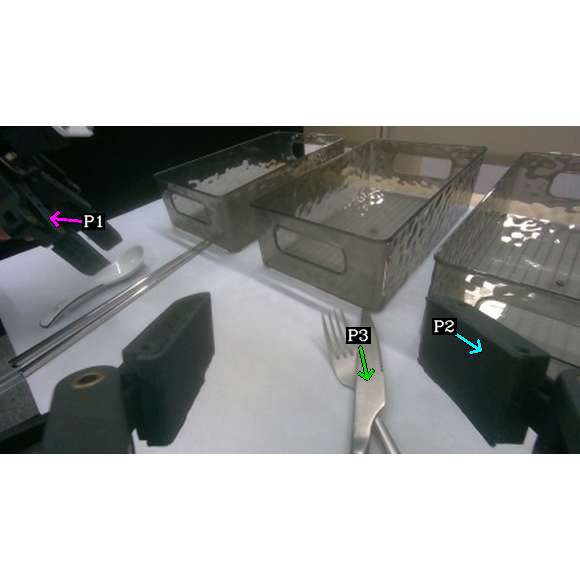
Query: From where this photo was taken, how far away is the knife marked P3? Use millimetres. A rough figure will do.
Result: 215 mm
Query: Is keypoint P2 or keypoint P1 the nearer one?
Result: keypoint P2
